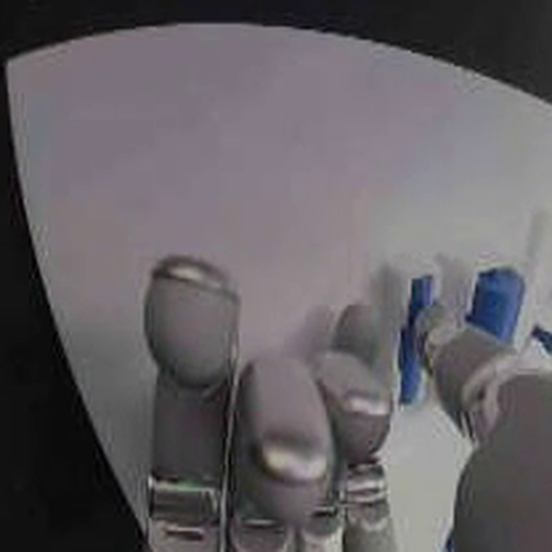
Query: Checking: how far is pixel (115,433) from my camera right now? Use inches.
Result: 4.3 in
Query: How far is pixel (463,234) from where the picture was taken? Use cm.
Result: 15.4 cm
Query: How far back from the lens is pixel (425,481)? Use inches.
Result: 8.3 in
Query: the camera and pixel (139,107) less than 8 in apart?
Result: yes
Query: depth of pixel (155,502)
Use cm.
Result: 7.8 cm
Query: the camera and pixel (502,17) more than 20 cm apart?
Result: no
